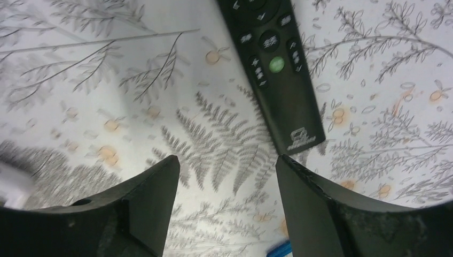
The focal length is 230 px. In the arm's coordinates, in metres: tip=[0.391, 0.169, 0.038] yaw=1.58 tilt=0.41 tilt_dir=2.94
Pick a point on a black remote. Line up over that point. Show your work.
Black remote: pixel (260, 20)
Spot straight below the gripper: (223, 134)
Gap right in the image ~ 0.021 m
Gap up in the image ~ 0.081 m
Image right, in the arm's axes = (cos(yaw), sin(yaw)) = (cos(1.58), sin(1.58)) = (-0.009, 1.000)
Image up, in the arm's axes = (-sin(yaw), cos(yaw)) = (-1.000, -0.009)
Move = gap right * image right + gap up * image up = 0.021 * (-0.009, 1.000) + 0.081 * (-1.000, -0.009) = (-0.081, 0.020) m
Target = tip + move = (0.391, 0.169) + (-0.081, 0.020) = (0.310, 0.189) m
Length of the move = sqrt((-0.081)**2 + 0.020**2) = 0.083 m
Already lined up (within 0.02 m)? 0.083 >= 0.02, so no
